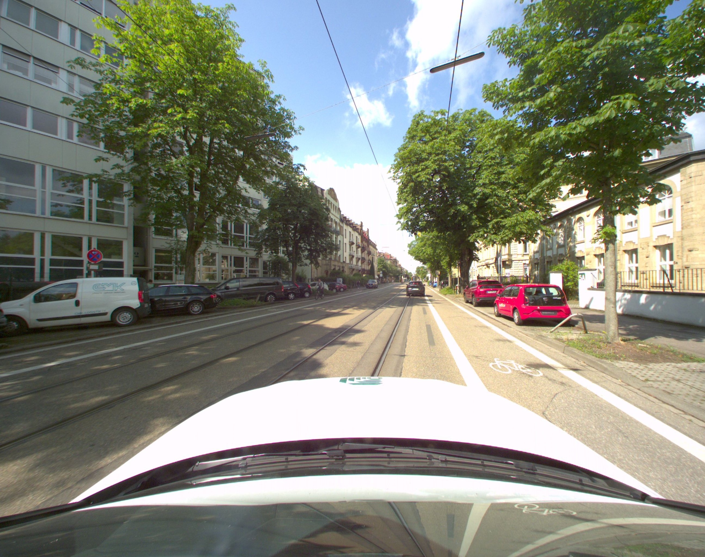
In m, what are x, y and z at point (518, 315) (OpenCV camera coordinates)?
(5.69, 1.34, 9.30)

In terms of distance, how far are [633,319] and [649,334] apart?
2937mm

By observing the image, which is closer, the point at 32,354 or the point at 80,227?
the point at 32,354

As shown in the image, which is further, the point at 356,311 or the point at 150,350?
the point at 356,311

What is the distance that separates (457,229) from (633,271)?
1192 centimetres

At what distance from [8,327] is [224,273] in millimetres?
21148

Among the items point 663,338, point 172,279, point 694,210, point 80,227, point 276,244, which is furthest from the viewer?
point 276,244

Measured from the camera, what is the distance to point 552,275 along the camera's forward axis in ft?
53.0

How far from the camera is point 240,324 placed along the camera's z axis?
9.30 metres

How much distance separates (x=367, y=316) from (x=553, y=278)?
12690mm

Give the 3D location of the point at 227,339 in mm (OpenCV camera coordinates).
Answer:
(-3356, 1595, 6813)

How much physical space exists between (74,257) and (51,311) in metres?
15.0

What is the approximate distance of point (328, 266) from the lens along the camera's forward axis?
164 ft

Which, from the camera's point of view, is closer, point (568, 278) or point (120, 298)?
point (120, 298)

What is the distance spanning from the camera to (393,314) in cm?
1176

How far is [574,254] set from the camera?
80.4ft

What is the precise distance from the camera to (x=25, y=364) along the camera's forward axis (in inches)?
195

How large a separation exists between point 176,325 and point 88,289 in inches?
107

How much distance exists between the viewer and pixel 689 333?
688cm

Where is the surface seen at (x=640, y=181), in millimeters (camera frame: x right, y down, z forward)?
(5718, -1909, 5331)

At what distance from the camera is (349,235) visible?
231ft

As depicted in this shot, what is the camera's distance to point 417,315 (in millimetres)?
11129

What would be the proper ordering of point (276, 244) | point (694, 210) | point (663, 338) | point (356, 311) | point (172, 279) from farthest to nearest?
point (276, 244) → point (172, 279) → point (694, 210) → point (356, 311) → point (663, 338)
